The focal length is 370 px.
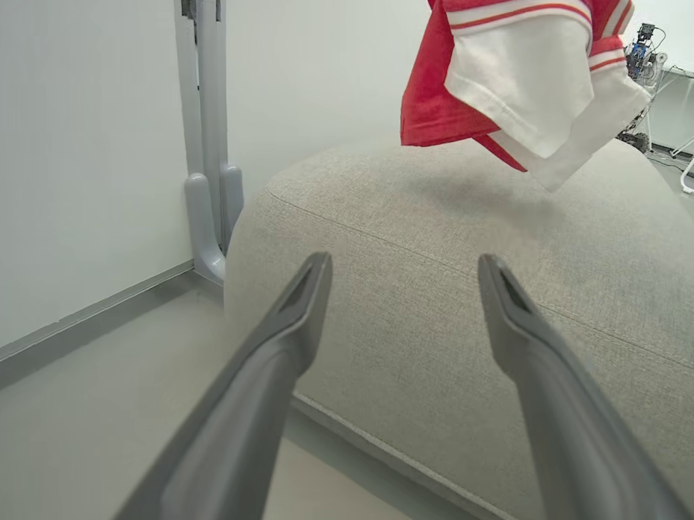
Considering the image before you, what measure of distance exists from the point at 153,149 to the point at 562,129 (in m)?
0.537

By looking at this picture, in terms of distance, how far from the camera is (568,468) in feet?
0.191

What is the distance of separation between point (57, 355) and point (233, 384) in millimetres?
663

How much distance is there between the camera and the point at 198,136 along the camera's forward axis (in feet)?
1.992

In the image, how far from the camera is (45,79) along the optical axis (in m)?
0.417

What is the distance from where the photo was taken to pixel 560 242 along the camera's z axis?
1.019ft

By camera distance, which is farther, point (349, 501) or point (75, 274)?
point (75, 274)

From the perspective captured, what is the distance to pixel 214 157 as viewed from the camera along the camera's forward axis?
0.646m

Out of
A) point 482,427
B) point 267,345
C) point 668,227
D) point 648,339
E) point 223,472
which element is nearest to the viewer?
point 223,472

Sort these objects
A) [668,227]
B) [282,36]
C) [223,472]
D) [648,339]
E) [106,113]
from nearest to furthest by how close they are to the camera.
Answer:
1. [223,472]
2. [648,339]
3. [668,227]
4. [106,113]
5. [282,36]

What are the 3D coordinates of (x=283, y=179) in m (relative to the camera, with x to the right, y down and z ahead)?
(-0.069, -0.091, 0.416)

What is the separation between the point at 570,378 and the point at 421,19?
118.5 cm

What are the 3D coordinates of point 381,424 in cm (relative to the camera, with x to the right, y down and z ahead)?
(3.6, 16.8, 37.5)

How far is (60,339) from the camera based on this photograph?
0.608m

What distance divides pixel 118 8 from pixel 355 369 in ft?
1.648

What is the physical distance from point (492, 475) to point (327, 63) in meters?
0.783

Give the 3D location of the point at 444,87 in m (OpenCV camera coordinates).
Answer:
(0.090, -0.160, 0.322)

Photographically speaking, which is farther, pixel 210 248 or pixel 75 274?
pixel 210 248

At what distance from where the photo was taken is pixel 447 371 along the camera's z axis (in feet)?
0.999

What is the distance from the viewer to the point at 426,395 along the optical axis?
12.81 inches

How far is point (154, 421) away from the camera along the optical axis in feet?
1.683

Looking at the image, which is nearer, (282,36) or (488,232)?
(488,232)

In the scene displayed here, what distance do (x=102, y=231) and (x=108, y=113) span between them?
16.3 cm
